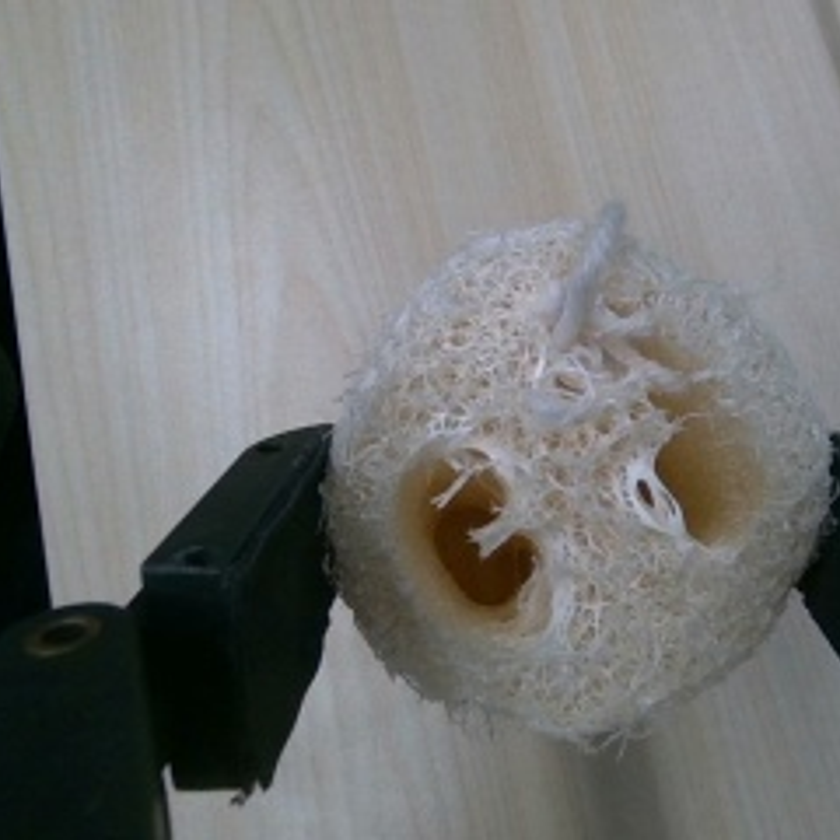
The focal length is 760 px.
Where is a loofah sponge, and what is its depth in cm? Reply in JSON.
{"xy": [575, 488], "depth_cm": 7.7}
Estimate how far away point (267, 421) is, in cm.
17.6
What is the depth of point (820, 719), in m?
0.16
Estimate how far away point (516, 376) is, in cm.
7.7
